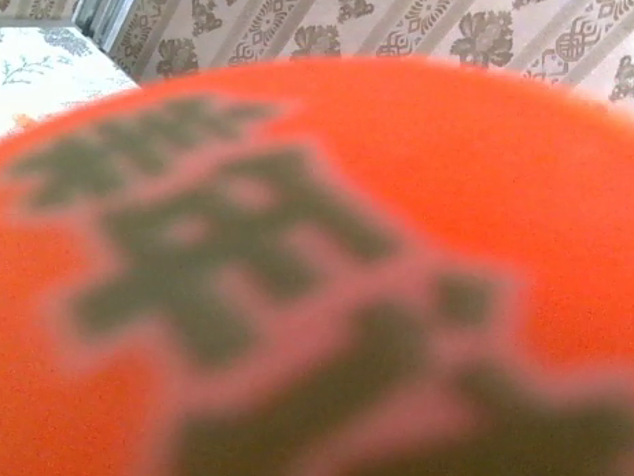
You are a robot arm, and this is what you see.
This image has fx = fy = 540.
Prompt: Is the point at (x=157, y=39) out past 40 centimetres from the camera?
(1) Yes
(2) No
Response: (1)

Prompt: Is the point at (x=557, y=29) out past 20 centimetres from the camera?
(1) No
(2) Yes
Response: (2)

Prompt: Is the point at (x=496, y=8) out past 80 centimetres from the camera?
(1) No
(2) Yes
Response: (1)

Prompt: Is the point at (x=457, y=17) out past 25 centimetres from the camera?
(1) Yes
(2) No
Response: (1)

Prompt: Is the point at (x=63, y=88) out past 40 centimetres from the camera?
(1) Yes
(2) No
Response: (1)

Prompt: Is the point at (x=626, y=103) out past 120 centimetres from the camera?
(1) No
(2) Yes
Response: (1)

